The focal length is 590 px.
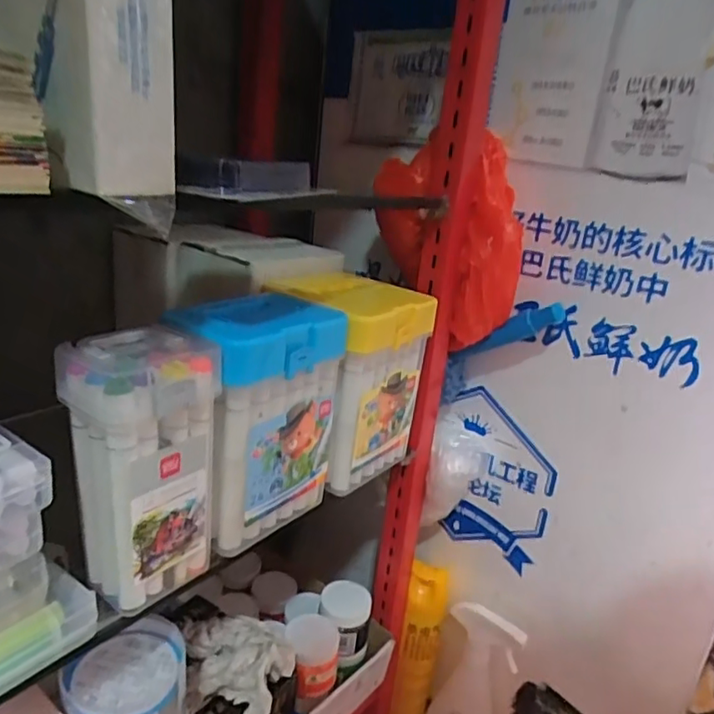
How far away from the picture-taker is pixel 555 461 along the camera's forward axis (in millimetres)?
594

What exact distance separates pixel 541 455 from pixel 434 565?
0.213 m

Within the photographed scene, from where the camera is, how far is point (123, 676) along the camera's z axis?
1.327 ft

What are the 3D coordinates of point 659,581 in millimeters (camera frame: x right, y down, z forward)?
(288, 214, 559)

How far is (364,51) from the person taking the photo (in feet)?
1.976

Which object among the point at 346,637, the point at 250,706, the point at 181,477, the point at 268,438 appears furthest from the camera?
the point at 346,637

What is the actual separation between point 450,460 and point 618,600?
0.708 feet

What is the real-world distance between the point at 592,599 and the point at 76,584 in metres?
0.496

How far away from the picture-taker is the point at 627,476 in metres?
0.560

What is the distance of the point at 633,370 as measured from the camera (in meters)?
0.530

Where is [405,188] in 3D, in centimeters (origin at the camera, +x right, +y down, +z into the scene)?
(4.7, -16.3, 56.6)

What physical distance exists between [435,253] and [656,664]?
0.451 meters

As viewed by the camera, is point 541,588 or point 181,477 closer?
point 181,477

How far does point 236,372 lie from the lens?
36.0cm

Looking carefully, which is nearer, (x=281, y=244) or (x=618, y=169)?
(x=618, y=169)

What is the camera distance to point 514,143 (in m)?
0.553

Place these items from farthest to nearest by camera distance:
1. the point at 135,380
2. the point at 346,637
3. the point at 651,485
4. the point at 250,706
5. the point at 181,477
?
the point at 346,637, the point at 651,485, the point at 250,706, the point at 181,477, the point at 135,380

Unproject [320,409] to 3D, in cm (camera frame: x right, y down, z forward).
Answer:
(-2.7, 4.0, 43.9)

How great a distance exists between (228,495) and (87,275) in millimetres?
327

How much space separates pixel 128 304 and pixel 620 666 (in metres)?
0.615

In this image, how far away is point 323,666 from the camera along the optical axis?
0.575 metres

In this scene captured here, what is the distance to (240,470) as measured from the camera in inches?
15.42

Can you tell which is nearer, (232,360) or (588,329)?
(232,360)
